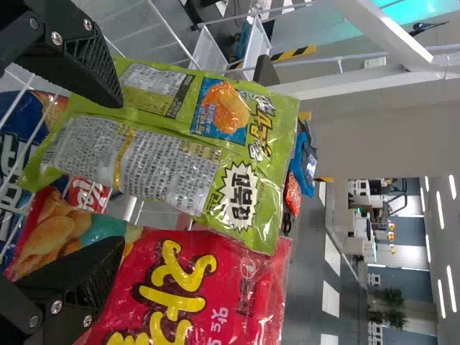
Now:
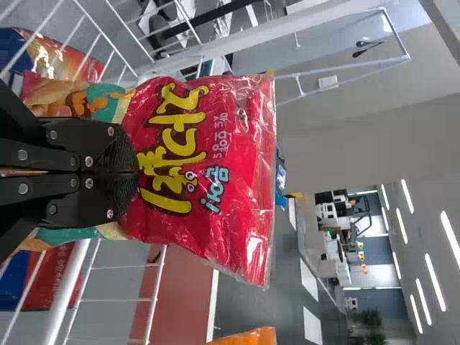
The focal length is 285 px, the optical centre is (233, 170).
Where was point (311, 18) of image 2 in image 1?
[342, 91]
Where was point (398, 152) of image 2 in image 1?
[445, 146]
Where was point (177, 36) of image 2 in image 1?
[216, 3]
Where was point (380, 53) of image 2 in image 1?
[441, 34]
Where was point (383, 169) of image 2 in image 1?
[424, 163]
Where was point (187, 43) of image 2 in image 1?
[226, 10]
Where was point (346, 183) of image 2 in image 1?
[381, 172]
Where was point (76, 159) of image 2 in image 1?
moved
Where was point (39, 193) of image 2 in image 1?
on the gripper
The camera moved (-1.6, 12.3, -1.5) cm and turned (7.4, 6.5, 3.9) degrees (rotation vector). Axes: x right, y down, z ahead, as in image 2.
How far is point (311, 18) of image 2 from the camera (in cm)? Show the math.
Same point in image 1: (342, 91)
Lens distortion: small
With the camera's turn undone = (342, 91) rotated by (-7.4, -6.5, -3.9) degrees = (300, 126)
Disparity in y = 126 - 18 = 108 px
Pixels from centre = 126 - 170 = -44 px
Depth = (focal length * move down - pixels from centre * move ahead) / disparity = (285 * 12.3 - (-44) * (-1.5)) / 108 = (3505.5 - 66) / 108 = 3439.5 / 108 = 31.8 cm
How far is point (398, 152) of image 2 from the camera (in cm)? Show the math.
Same point in image 1: (445, 146)
Lens distortion: small
With the camera's turn undone = (445, 146) rotated by (-7.4, -6.5, -3.9) degrees = (397, 171)
Disparity in y = 171 - 152 = 19 px
Pixels from centre = 171 - 170 = 1 px
Depth = (focal length * move down - pixels from centre * move ahead) / disparity = (285 * 12.3 - 1 * (-1.5)) / 19 = (3505.5 - (-1.5)) / 19 = 3507 / 19 = 184.6 cm
